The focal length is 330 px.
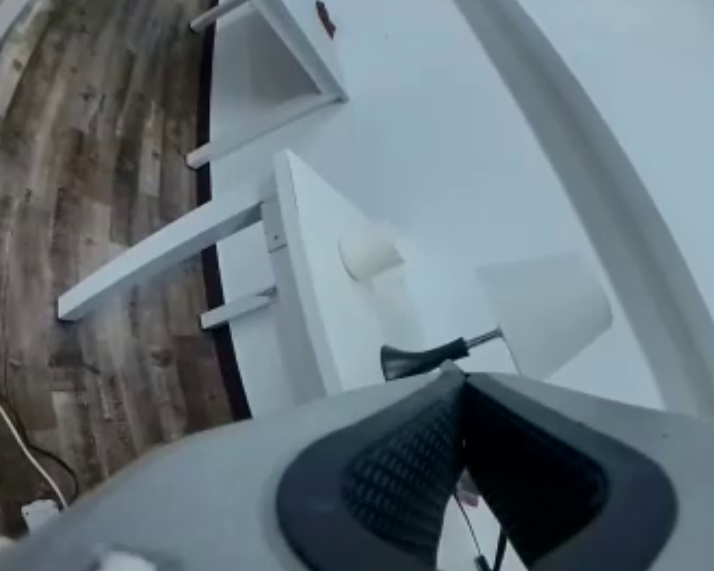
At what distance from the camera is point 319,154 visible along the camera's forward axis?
1.14m

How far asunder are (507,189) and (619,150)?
0.36 meters

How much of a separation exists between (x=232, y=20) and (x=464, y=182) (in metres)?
1.61

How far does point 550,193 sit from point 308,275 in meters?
0.80

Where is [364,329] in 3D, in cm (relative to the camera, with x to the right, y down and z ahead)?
(1.1, 6.8, 52.2)

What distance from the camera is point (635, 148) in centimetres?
61.3

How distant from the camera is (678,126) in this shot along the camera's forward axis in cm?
56.1

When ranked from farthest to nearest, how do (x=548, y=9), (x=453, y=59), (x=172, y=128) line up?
(x=172, y=128) → (x=453, y=59) → (x=548, y=9)

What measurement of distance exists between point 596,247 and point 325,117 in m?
1.04

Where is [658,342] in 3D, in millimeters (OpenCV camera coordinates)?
(811, 210, 679)

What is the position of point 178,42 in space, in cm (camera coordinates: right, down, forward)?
(-96.5, -110.9, 133.6)

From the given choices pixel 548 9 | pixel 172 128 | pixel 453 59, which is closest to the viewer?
pixel 548 9

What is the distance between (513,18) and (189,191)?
1.43 metres

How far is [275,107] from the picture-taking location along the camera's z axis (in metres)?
1.22

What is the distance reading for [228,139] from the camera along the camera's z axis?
50.08 inches

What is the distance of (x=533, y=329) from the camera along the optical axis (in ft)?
1.35

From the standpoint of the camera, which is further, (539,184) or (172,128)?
(172,128)

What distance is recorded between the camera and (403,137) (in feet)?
3.38

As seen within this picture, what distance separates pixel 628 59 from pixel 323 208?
1038mm

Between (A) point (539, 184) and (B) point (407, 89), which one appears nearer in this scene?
(A) point (539, 184)

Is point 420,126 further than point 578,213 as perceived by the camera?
Yes

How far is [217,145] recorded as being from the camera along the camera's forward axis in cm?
128.6

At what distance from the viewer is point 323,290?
0.44 m
